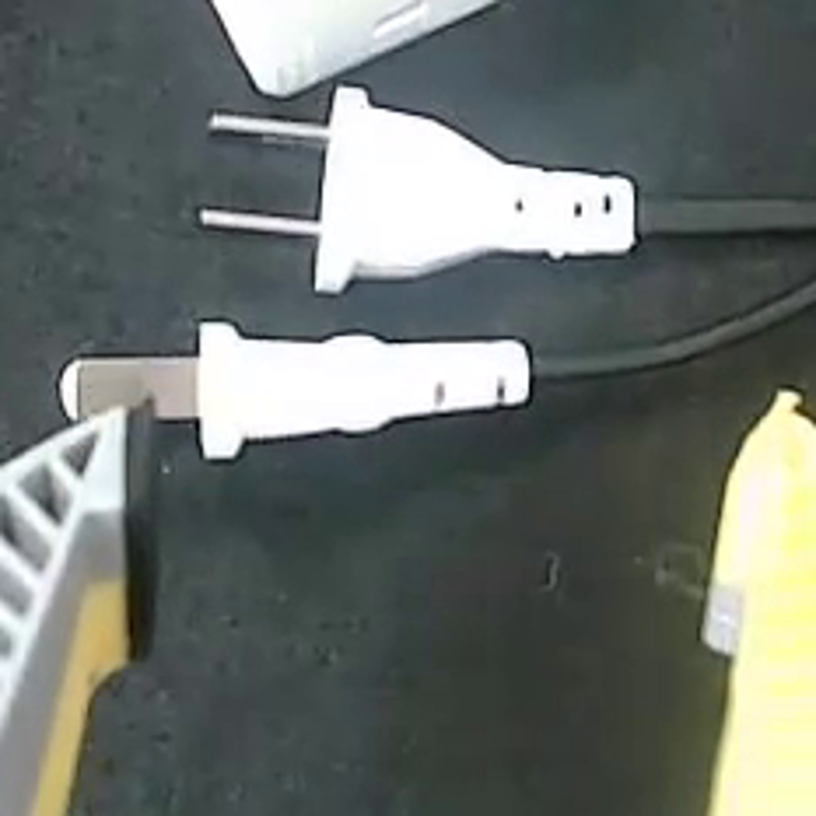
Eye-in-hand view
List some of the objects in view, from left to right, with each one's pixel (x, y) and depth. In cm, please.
1. white power plug: [236, 390]; 17.7 cm
2. white power plug: [400, 194]; 19.1 cm

